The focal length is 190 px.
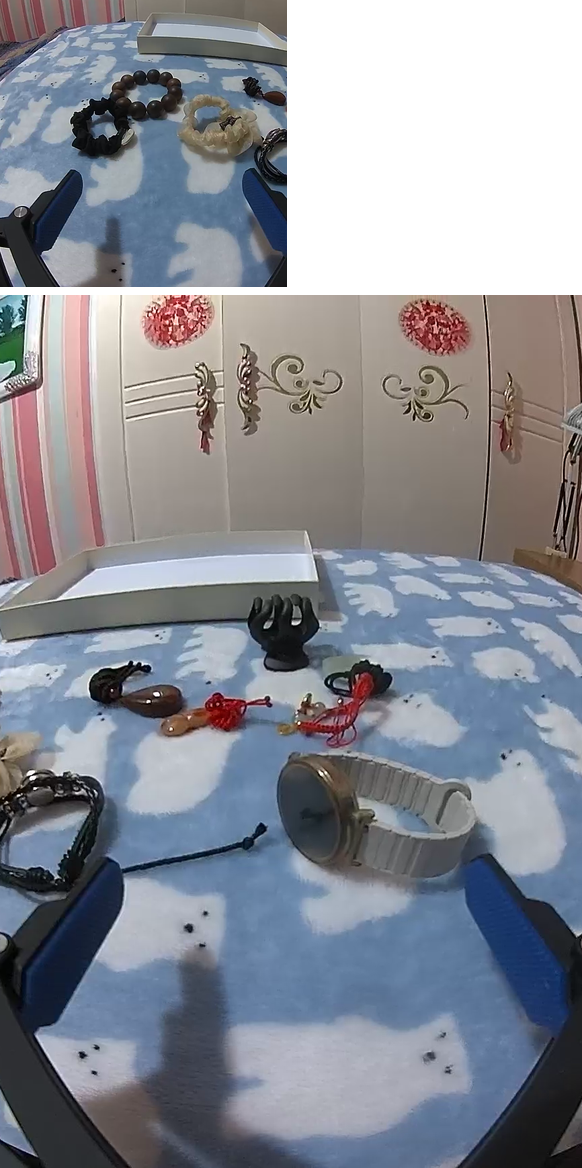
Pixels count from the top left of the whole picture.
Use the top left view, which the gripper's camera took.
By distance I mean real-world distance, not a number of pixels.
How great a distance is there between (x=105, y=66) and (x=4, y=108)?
7.29 inches

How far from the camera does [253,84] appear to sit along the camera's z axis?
0.748ft

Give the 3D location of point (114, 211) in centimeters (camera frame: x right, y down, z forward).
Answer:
(-2.3, 5.4, 14.5)

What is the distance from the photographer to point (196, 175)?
16.2 cm

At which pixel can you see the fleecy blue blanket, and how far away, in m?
[161,215], 0.140 m

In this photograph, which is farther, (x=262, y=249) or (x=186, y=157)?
(x=186, y=157)

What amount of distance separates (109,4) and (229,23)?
154.2cm

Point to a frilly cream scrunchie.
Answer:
[216, 127]

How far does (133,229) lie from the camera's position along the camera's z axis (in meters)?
0.134

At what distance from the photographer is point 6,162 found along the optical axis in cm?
18.1

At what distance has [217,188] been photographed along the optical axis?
0.496ft

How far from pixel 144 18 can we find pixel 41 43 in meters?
0.789

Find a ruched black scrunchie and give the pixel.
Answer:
(98, 133)

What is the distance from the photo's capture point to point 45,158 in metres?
0.184

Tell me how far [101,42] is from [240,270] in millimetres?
466

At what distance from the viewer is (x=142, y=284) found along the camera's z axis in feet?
0.342

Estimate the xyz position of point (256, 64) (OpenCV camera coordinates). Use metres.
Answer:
(0.214, -0.147, 0.303)

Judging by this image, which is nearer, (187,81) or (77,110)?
(77,110)

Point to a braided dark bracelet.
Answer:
[284, 160]

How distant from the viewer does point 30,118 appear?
22.8cm

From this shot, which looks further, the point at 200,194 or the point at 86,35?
the point at 86,35
